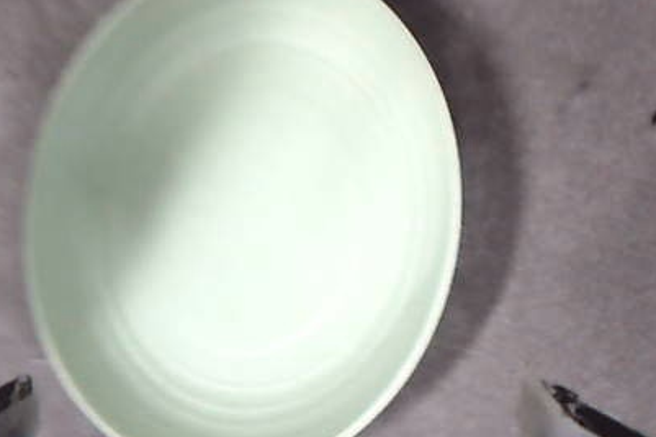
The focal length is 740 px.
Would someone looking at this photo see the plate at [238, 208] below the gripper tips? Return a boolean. False
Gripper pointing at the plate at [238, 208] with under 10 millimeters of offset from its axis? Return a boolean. False
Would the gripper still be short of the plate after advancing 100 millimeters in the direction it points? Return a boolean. True
